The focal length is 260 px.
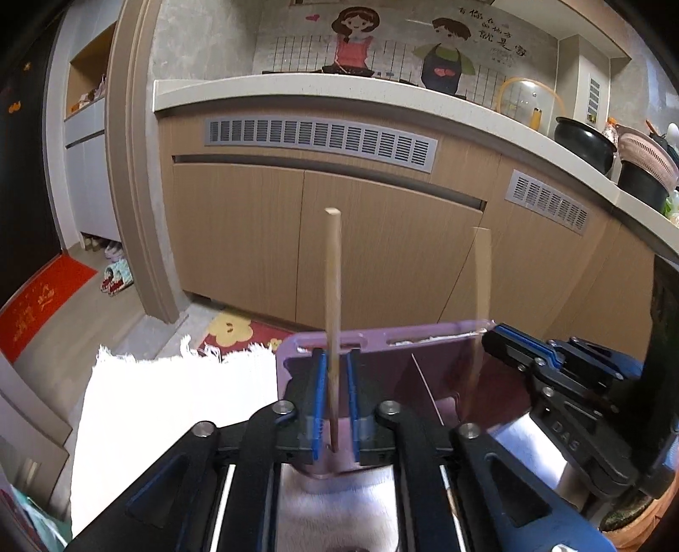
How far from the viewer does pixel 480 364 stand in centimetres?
20.5

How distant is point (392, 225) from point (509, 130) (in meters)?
0.373

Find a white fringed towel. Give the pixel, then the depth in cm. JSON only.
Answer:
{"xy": [170, 404], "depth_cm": 20.3}

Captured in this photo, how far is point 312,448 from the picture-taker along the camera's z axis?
0.211 feet

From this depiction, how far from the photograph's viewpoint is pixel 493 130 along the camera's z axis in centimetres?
40.5

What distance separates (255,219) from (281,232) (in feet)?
0.278

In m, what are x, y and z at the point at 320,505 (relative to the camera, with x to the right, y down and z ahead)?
(-0.014, 0.176, 0.159)

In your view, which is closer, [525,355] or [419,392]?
[525,355]

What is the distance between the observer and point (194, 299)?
3.398 ft

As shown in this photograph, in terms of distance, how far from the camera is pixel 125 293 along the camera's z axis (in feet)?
3.211

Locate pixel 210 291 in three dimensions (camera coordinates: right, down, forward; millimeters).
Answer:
(-485, 8, 913)

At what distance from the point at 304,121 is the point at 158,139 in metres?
0.498

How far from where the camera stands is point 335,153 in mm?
546

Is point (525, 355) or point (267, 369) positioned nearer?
point (525, 355)

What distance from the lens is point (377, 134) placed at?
0.499 meters

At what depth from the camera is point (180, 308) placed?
948mm

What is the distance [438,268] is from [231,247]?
2.010 ft

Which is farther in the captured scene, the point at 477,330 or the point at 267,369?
the point at 267,369
